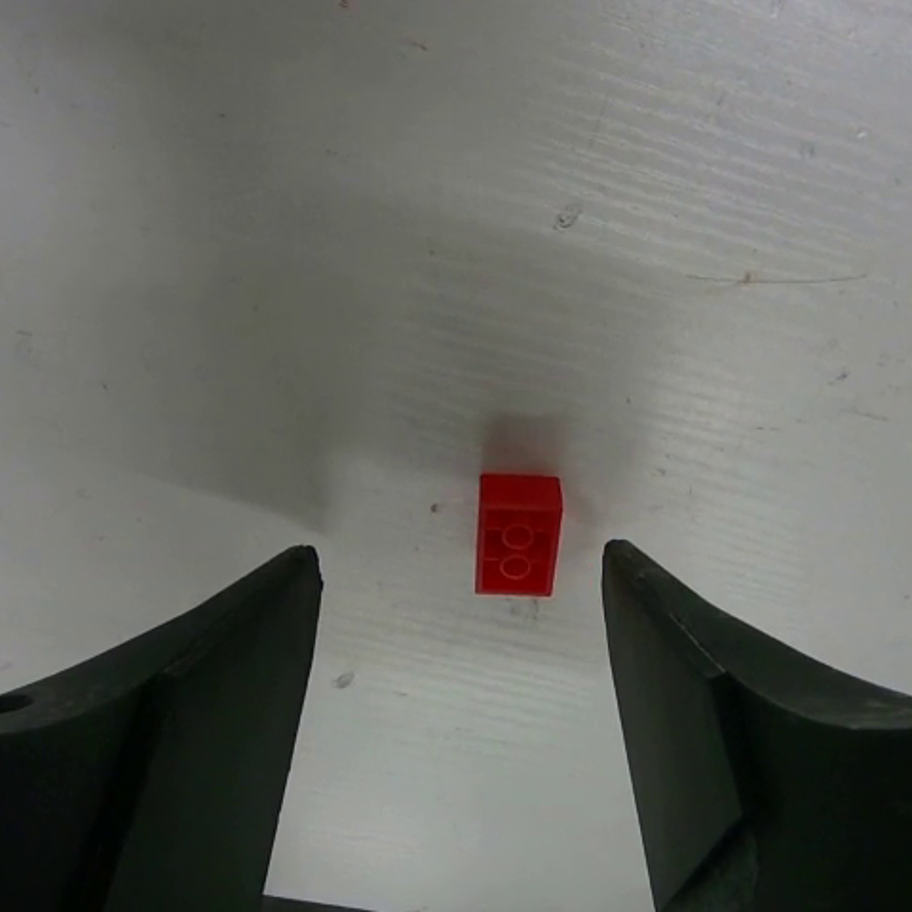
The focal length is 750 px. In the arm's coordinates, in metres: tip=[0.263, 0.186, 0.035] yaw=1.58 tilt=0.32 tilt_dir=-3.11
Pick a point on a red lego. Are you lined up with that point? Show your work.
Red lego: at (517, 504)
Going straight down, the gripper lands at: (461, 526)
Error right in the image ≈ 0.012 m
Error up in the image ≈ 0.013 m
Image right, in the arm's axes = (cos(yaw), sin(yaw)) = (cos(1.58), sin(1.58)) = (-0.009, 1.000)
Image up, in the arm's axes = (-sin(yaw), cos(yaw)) = (-1.000, -0.009)
Move = error right · image right + error up · image up = 0.012 · (-0.009, 1.000) + 0.013 · (-1.000, -0.009) = (-0.013, 0.012) m
Target = tip + move = (0.263, 0.186) + (-0.013, 0.012) = (0.250, 0.198) m
Distance to move = √((-0.013)² + 0.012²) = 0.018 m
Lined up (within 0.02 m)? 0.018 < 0.02, so yes
